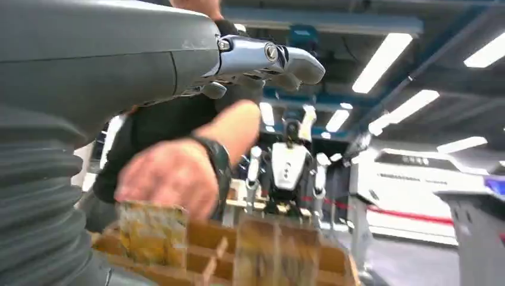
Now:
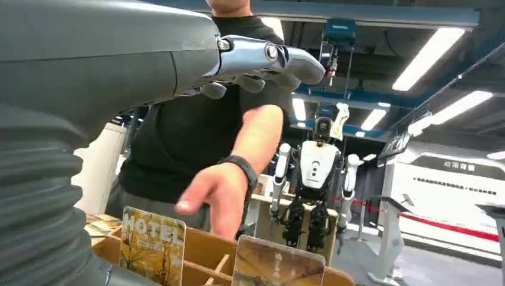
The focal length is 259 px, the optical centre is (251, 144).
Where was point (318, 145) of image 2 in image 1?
[288, 146]
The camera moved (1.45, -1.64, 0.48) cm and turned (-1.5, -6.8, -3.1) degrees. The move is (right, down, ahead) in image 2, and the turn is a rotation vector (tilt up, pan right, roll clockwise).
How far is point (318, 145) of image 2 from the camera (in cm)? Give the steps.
Match in image 1: (288, 146)
Lens distortion: small
Without the rotation = (288, 146) rotated by (1.5, 6.8, 3.1) degrees = (320, 142)
Disparity in y = 142 − 145 = -3 px, too small to triangulate
Depth by eye ≈ 212.1 cm
